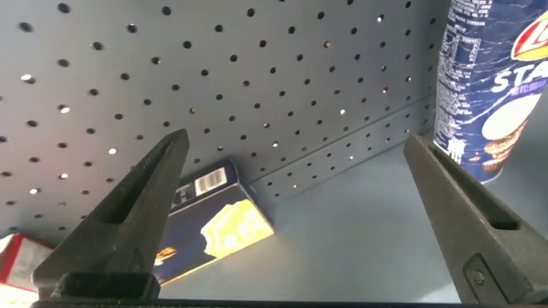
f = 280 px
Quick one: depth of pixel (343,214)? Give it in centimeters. I'd estimate 30.8 centimeters.
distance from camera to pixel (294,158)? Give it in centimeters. That's 30.0 centimeters.
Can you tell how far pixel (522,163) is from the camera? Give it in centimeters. That's 29.1 centimeters.
